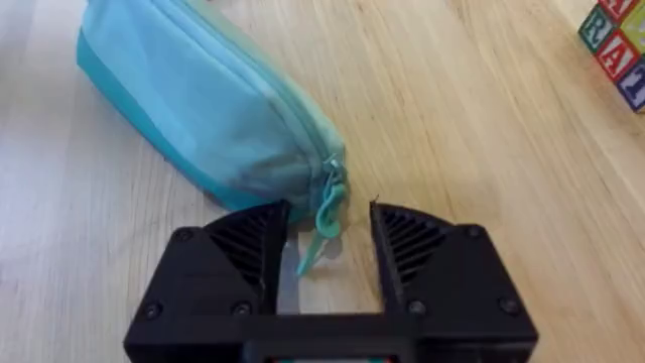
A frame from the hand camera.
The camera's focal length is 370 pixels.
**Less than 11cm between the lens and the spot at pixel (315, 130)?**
nope

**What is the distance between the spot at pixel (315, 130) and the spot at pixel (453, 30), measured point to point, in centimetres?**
around 19.2cm

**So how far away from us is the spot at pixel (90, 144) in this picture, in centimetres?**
around 25.6cm

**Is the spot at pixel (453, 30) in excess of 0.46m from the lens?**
nope

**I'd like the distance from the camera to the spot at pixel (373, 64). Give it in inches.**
around 11.6in

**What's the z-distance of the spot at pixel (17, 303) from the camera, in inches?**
around 8.1in

